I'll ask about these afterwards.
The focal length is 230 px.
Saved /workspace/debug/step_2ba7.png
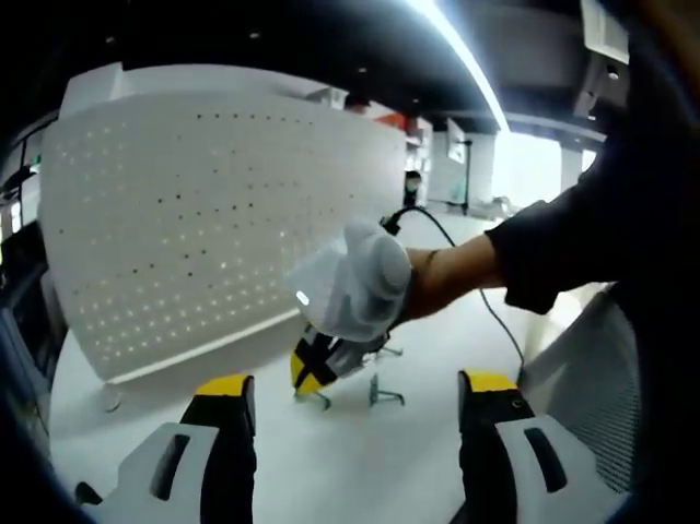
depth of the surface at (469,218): 1.651 m
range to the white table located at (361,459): 0.172 m
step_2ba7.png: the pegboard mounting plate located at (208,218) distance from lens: 0.254 m
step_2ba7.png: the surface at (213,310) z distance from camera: 0.292 m
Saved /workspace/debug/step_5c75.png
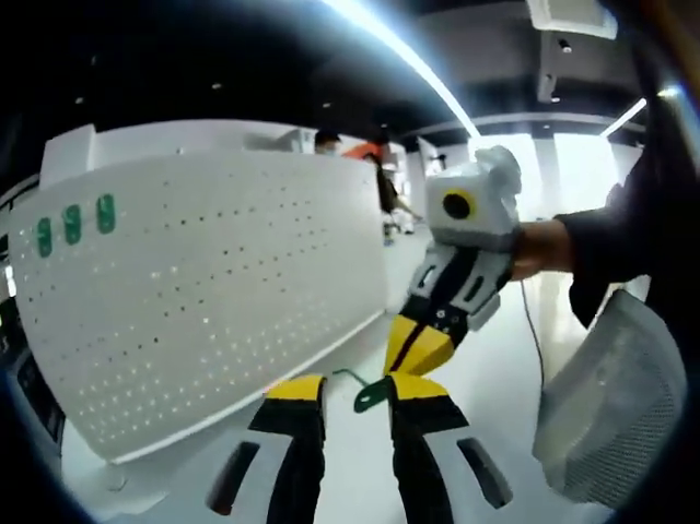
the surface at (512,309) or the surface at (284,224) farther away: The surface at (512,309)
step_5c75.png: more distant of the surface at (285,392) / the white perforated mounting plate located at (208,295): The white perforated mounting plate located at (208,295)
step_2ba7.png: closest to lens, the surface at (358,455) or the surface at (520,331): The surface at (358,455)
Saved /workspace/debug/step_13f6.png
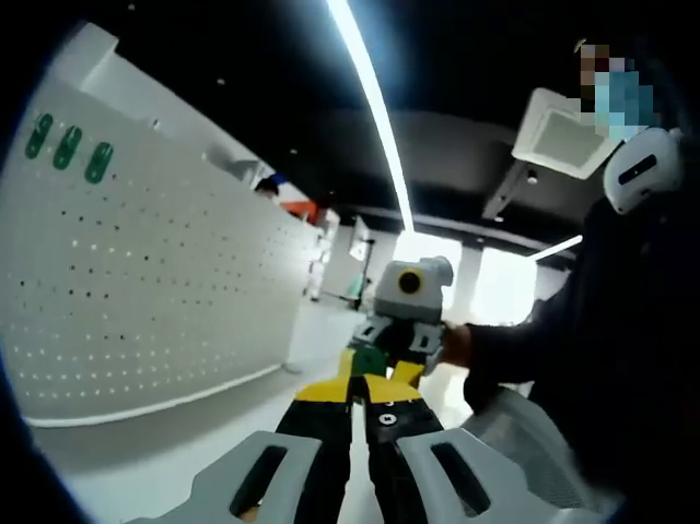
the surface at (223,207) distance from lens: 0.301 m
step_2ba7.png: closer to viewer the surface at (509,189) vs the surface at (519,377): The surface at (519,377)
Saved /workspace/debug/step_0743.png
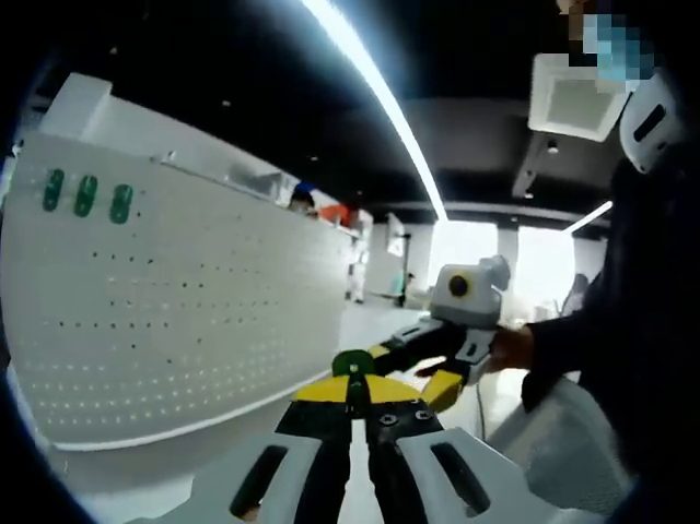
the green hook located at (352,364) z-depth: 0.118 m
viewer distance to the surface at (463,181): 3.790 m
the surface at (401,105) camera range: 2.218 m
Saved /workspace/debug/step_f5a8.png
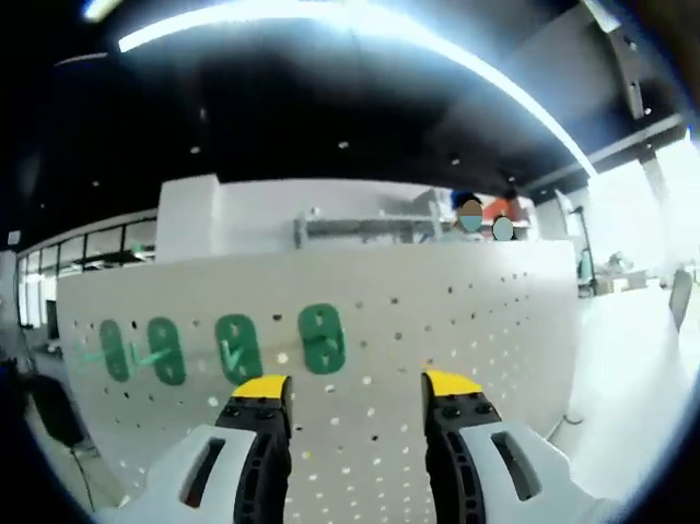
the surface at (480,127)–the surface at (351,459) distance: 3.163 m
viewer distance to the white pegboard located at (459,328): 0.172 m
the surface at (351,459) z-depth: 0.129 m
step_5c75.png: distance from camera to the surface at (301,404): 0.078 m
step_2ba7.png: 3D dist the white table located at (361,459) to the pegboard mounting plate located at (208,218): 0.330 m
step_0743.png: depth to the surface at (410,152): 2.548 m
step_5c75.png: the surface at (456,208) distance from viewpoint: 0.159 m
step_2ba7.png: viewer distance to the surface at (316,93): 2.294 m
